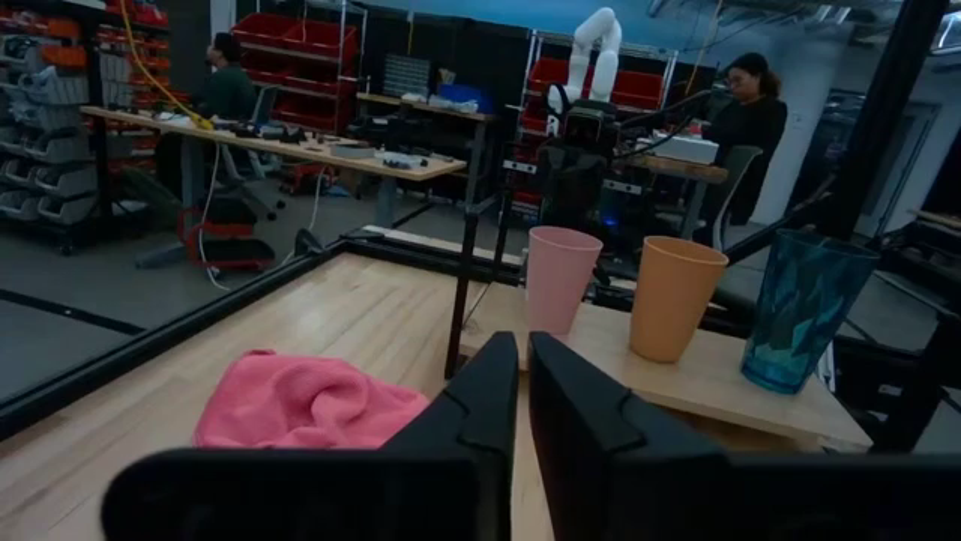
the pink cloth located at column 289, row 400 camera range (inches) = 15.7
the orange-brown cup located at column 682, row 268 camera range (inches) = 18.9
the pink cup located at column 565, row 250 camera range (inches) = 19.9
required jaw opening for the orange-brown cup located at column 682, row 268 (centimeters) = 7.1
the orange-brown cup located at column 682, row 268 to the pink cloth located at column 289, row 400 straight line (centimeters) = 38.2
